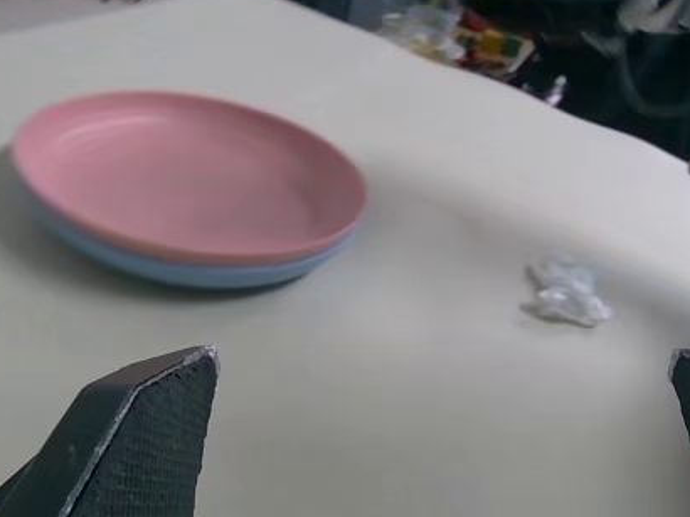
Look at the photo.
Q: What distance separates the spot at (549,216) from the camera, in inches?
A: 19.5
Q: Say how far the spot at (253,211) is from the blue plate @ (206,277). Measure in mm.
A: 87
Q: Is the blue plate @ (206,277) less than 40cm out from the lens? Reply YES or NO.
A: YES
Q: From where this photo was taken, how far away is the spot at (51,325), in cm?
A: 29.6
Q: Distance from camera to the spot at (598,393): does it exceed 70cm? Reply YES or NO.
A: NO
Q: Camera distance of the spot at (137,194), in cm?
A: 38.7
